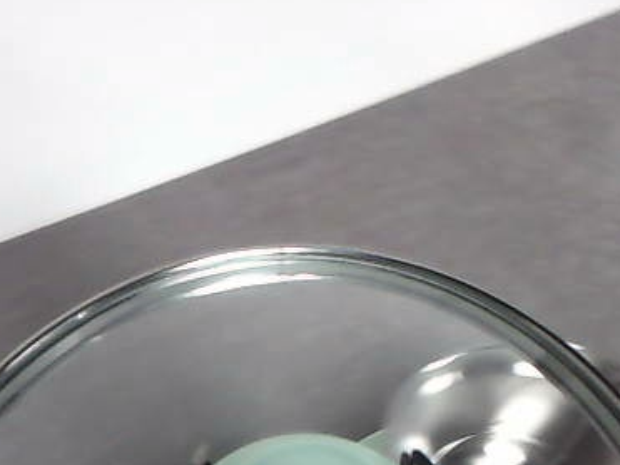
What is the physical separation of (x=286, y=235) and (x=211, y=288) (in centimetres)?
44.9

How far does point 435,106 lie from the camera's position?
754mm

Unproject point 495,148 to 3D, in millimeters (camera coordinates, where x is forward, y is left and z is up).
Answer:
(715, -172, 78)

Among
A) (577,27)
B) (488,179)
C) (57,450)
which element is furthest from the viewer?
(577,27)

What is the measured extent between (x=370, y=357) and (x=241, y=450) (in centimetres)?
7.2

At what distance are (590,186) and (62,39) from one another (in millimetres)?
454

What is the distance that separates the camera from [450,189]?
0.672 m

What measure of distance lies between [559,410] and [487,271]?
45.3 cm

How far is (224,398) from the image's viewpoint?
6.76 inches

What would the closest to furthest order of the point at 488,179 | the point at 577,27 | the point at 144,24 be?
the point at 144,24
the point at 488,179
the point at 577,27

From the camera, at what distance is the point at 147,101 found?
23.74 inches

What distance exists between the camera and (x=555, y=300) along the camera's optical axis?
1.947 ft

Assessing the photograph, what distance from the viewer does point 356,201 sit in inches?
25.83

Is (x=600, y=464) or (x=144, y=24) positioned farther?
(x=144, y=24)

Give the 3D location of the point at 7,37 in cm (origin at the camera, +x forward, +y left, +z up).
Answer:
(51.0, 19.7, 12.6)

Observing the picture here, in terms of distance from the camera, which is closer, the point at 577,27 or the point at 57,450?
the point at 57,450

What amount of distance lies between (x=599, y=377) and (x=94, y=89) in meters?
0.482

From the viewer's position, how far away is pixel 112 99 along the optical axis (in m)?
0.584

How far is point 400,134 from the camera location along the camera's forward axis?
72.2 centimetres

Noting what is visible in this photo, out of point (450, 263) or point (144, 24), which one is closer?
point (144, 24)

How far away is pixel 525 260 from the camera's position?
620mm

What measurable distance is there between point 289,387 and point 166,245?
45.1cm

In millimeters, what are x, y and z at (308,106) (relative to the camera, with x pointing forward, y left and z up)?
(709, 2, 115)
